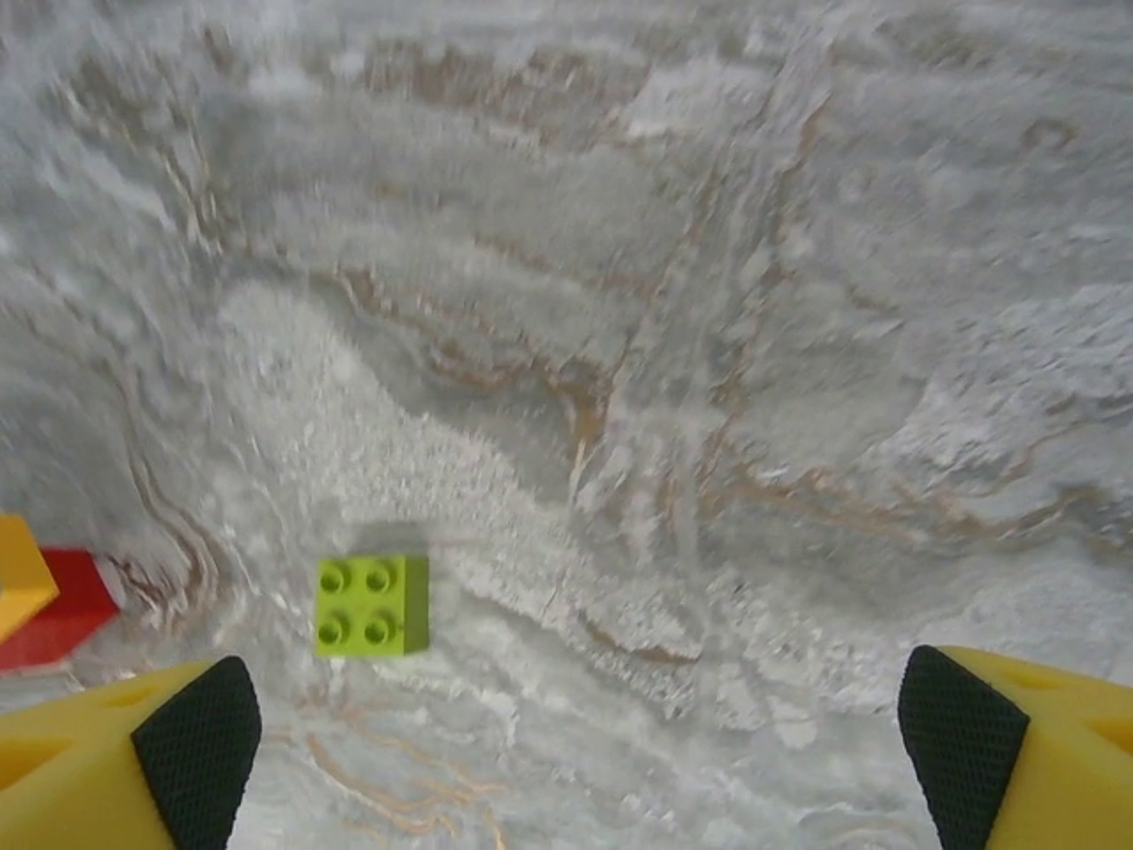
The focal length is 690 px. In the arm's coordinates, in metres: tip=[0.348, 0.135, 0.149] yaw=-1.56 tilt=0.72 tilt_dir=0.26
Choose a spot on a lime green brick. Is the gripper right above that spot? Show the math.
Lime green brick: pixel (370, 604)
Going straight down, the gripper lands at: (667, 639)
Offset right in the image ≈ -0.092 m
Offset up in the image ≈ 0.012 m
Image right, in the arm's axes = (cos(yaw), sin(yaw)) = (cos(-1.56), sin(-1.56)) = (0.011, -1.000)
Image up, in the arm's axes = (-sin(yaw), cos(yaw)) = (1.000, 0.011)
Move = offset right × image right + offset up × image up = -0.092 × (0.011, -1.000) + 0.012 × (1.000, 0.011) = (0.011, 0.092) m
Target = tip + move = (0.348, 0.135) + (0.011, 0.092) = (0.359, 0.227) m
Distance to move = √(0.011² + 0.092²) = 0.093 m
Lined up (within 0.02 m)? 0.093 ≥ 0.02, so no
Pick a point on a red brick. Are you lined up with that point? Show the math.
Red brick: pixel (62, 608)
Going straight down, the gripper lands at: (667, 639)
Offset right in the image ≈ -0.209 m
Offset up in the image ≈ 0.013 m
Image right, in the arm's axes = (cos(yaw), sin(yaw)) = (cos(-1.56), sin(-1.56)) = (0.011, -1.000)
Image up, in the arm's axes = (-sin(yaw), cos(yaw)) = (1.000, 0.011)
Move = offset right × image right + offset up × image up = -0.209 × (0.011, -1.000) + 0.013 × (1.000, 0.011) = (0.011, 0.209) m
Target = tip + move = (0.348, 0.135) + (0.011, 0.209) = (0.359, 0.344) m
Distance to move = √(0.011² + 0.209²) = 0.209 m
Lined up (within 0.02 m)? 0.209 ≥ 0.02, so no
